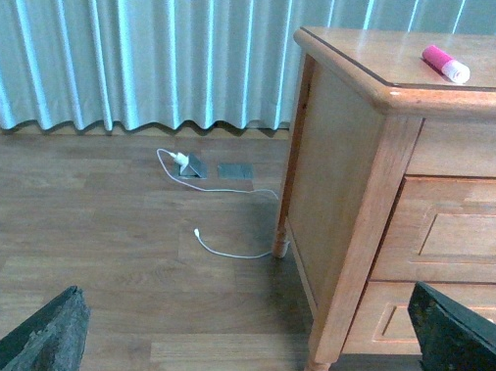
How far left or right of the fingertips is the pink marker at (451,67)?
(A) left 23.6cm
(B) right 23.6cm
B

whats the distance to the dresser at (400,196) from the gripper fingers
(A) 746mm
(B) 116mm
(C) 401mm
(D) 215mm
C

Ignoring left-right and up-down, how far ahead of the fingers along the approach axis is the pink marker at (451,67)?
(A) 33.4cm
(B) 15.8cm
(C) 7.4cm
A

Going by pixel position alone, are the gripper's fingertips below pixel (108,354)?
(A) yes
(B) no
B

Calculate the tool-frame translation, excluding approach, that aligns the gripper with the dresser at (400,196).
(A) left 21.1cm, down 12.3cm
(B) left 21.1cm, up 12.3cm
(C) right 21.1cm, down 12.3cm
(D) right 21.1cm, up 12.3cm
C

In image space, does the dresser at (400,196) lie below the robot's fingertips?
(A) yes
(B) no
B

